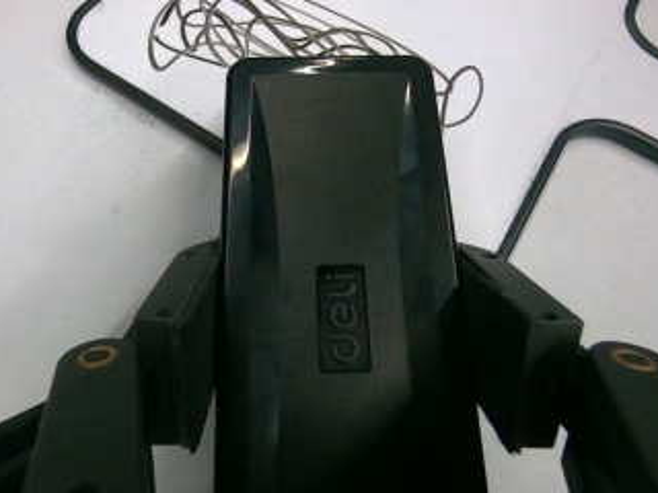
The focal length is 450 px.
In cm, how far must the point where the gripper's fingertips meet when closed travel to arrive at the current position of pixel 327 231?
3.4

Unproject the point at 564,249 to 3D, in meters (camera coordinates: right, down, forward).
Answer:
(0.071, 0.001, 0.140)

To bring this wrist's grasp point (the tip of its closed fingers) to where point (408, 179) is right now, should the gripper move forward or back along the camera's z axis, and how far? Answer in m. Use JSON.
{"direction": "back", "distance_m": 0.027}

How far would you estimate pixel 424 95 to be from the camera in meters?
0.093

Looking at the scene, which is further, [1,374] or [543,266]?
[543,266]

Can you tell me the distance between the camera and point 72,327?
0.114 meters

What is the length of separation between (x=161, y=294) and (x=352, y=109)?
5.1 cm

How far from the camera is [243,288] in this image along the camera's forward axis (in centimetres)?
7.7

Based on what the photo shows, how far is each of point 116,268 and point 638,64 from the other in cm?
19.1

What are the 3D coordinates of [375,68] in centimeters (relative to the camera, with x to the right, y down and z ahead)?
(0.9, -3.7, 9.4)

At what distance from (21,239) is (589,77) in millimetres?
193

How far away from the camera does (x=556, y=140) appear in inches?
5.94

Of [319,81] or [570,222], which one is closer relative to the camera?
[319,81]

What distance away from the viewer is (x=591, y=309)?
134 mm

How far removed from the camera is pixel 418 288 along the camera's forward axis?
0.264 ft

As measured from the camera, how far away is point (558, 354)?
0.218 feet

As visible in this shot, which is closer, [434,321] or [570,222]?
[434,321]

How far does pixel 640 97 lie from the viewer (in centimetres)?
16.2

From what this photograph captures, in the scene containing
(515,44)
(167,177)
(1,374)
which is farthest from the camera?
(515,44)

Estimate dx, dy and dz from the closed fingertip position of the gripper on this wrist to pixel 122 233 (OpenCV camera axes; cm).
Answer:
(-6.1, -1.1, 1.1)

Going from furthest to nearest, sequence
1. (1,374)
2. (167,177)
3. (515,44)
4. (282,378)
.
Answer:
(515,44) > (167,177) > (1,374) > (282,378)

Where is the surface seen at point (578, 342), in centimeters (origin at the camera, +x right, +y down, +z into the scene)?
(3.5, 1.4, 6.6)

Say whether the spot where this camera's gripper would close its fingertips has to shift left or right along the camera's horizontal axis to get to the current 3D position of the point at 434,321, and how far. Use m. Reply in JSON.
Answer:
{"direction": "right", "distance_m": 0.017}

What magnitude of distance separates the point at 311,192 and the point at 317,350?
0.029 metres

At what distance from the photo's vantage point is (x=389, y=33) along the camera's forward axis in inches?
6.34

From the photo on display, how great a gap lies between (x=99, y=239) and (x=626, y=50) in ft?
0.633

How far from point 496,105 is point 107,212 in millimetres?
130
